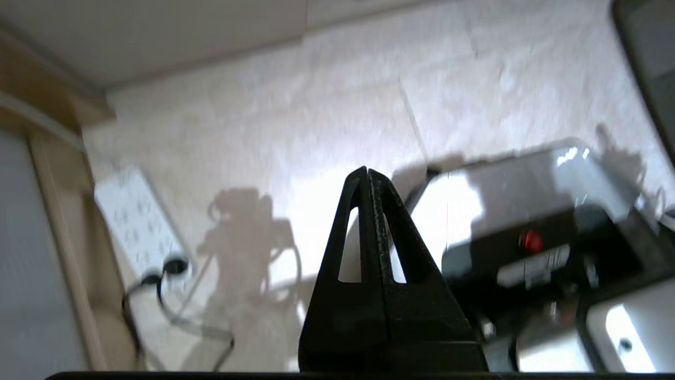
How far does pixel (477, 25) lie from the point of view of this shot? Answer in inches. ~30.2 in.
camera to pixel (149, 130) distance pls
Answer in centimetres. ~66.1 cm.
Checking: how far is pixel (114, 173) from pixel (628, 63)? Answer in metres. ~1.158 m.
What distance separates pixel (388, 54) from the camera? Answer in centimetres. ~73.7 cm.
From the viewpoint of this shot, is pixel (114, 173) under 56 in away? Yes.
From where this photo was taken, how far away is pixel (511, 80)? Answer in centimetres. ~76.7 cm.
